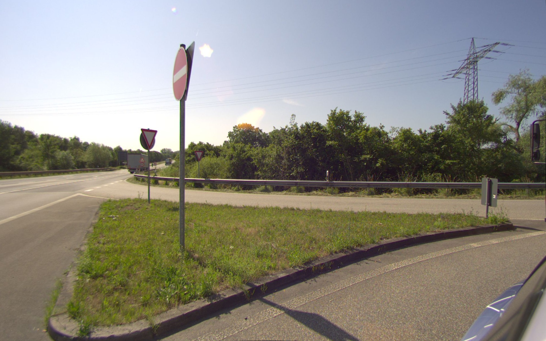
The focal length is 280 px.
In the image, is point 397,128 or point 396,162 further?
point 397,128

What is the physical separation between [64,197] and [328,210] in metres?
12.4

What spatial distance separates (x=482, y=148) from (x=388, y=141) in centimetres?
1006

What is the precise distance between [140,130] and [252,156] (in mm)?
18238

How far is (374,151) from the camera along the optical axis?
75.2 ft

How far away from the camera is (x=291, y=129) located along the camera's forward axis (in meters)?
22.3

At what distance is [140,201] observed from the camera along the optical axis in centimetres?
1082

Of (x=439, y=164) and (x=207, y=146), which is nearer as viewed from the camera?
(x=439, y=164)

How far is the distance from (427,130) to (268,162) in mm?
14231

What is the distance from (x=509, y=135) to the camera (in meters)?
29.3

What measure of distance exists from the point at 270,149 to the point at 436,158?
14.8 m

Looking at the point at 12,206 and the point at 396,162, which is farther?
the point at 396,162

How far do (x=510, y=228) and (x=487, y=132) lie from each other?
25.0 meters

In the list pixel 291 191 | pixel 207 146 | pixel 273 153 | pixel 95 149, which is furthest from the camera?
pixel 95 149

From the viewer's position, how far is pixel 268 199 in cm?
1339

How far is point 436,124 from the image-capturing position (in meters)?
24.9

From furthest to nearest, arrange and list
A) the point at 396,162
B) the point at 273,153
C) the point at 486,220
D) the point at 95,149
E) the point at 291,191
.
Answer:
1. the point at 95,149
2. the point at 273,153
3. the point at 396,162
4. the point at 291,191
5. the point at 486,220

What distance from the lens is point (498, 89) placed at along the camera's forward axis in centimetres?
3497

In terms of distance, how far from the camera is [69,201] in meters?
12.1

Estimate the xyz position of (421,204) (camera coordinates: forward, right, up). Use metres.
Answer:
(11.41, 6.14, -1.45)

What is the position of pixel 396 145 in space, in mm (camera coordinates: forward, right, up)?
(21955, 9886, 1657)

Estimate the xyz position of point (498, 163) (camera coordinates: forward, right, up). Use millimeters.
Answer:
(26160, 21209, 303)

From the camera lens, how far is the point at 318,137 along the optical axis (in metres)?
22.9
